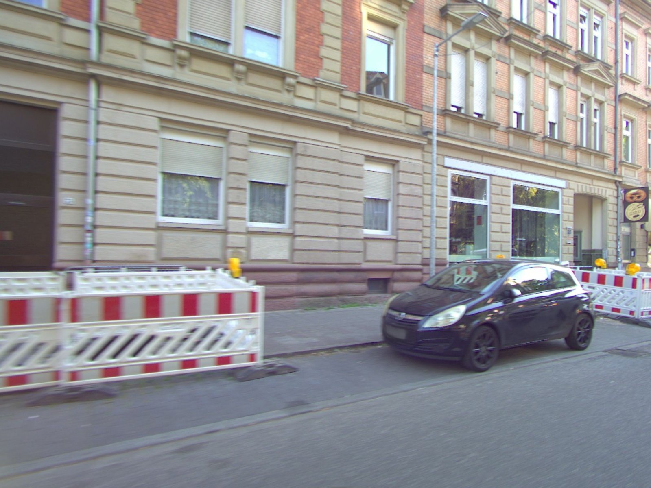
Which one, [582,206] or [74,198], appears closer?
[74,198]

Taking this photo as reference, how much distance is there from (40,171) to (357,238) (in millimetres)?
6897

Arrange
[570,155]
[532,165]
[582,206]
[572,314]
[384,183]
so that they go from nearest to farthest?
1. [572,314]
2. [384,183]
3. [532,165]
4. [570,155]
5. [582,206]

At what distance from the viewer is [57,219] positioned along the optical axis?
7.57 meters

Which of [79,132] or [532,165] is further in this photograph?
[532,165]

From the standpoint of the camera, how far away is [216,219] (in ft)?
29.7

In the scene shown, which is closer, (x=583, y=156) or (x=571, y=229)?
(x=583, y=156)

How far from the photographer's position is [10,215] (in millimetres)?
7421

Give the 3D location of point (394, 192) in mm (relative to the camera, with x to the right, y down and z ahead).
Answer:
(1972, -1406, 11325)

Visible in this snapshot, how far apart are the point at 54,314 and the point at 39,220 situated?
4.29 meters

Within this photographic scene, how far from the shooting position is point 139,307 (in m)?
4.62

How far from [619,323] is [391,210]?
6.04 meters

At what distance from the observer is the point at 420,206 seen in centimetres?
1169

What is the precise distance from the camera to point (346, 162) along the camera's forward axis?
10530 millimetres

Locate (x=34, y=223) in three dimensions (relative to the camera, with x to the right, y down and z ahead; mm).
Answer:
(-5327, -365, 7575)

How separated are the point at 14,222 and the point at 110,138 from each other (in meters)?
2.20

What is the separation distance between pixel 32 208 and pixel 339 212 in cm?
643

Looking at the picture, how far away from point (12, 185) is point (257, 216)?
181 inches

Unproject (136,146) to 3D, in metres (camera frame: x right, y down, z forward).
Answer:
(-3.71, -1.85, 8.06)

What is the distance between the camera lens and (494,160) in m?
13.2

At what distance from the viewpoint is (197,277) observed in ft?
22.8

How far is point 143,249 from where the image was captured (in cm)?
811

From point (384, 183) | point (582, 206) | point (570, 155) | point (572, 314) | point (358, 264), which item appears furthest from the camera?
point (582, 206)
